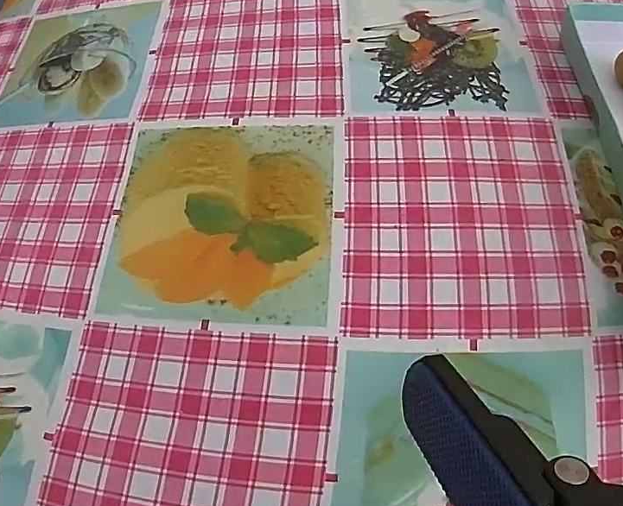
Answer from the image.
The spot at (x=75, y=219) appears at a camera distance of 26.9 centimetres.
The depth of the spot at (x=574, y=60) is 28.2 centimetres.
The spot at (x=492, y=354) appears at a camera distance of 22.7 centimetres.
The spot at (x=41, y=216) has a depth from the camera of 27.2 centimetres.
